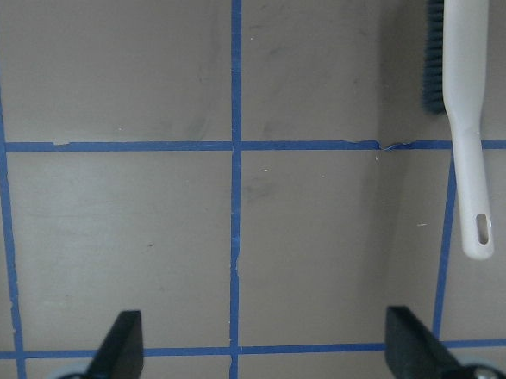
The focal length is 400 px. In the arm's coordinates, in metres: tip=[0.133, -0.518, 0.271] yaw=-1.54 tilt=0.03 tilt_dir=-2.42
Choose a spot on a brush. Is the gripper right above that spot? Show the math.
Brush: pixel (463, 94)
Going straight down, the gripper lands at: (239, 197)
Offset right in the image ≈ 0.206 m
Offset up in the image ≈ 0.104 m
Image right, in the arm's axes = (cos(yaw), sin(yaw)) = (cos(-1.54), sin(-1.54)) = (0.031, -1.000)
Image up, in the arm's axes = (-sin(yaw), cos(yaw)) = (1.000, 0.031)
Move = offset right · image right + offset up · image up = 0.206 · (0.031, -1.000) + 0.104 · (1.000, 0.031) = (0.110, -0.203) m
Target = tip + move = (0.133, -0.518) + (0.110, -0.203) = (0.243, -0.721) m
Distance to move = √(0.110² + (-0.203)²) = 0.231 m
Lined up (within 0.02 m)? 0.231 ≥ 0.02, so no
